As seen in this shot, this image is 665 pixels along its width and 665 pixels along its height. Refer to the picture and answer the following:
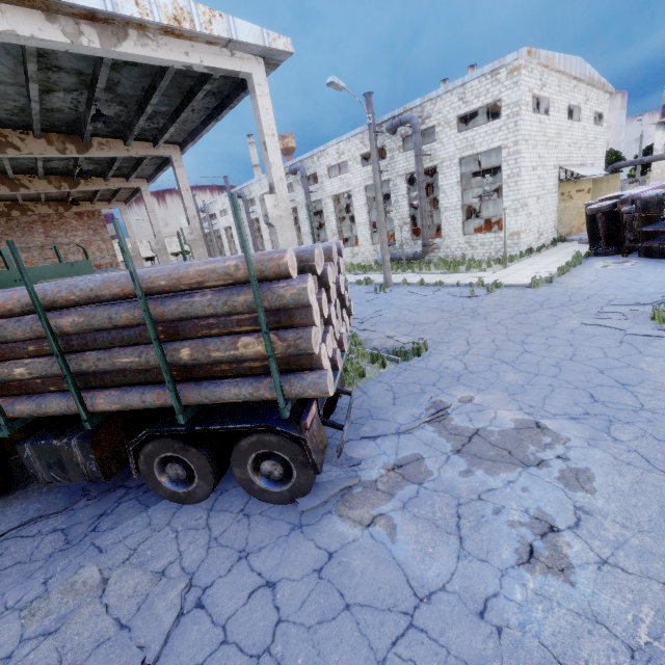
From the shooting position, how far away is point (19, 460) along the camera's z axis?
7320mm

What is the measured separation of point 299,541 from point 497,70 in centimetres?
2561

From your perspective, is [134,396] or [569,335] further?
[569,335]

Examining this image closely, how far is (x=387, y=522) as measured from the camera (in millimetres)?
4387

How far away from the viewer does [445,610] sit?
10.9ft

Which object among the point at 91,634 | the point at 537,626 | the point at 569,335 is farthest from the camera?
the point at 569,335

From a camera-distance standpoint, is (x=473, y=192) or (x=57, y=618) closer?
(x=57, y=618)

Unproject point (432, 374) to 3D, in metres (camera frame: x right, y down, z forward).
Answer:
(2.46, 1.03, 8.16)

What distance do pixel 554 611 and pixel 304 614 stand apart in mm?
2434

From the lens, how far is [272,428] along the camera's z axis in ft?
14.7

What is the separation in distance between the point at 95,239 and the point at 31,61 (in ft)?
62.6

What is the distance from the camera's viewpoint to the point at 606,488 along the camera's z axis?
4.32m

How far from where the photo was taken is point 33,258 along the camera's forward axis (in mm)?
21156

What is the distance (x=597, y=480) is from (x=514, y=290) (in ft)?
37.5

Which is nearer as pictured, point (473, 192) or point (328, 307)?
point (328, 307)

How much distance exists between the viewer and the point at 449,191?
23.8 metres

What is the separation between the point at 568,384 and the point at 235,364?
259 inches

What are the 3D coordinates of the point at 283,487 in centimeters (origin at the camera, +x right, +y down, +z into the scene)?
(-72, 227, 486)

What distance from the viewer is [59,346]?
4.33m

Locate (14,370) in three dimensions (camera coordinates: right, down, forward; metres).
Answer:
(-4.44, 0.53, 4.64)

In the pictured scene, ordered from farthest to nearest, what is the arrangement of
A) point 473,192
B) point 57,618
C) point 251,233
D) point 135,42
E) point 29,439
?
point 473,192 > point 251,233 > point 135,42 > point 29,439 > point 57,618

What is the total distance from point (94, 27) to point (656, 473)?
11499 millimetres

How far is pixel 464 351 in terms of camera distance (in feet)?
29.9
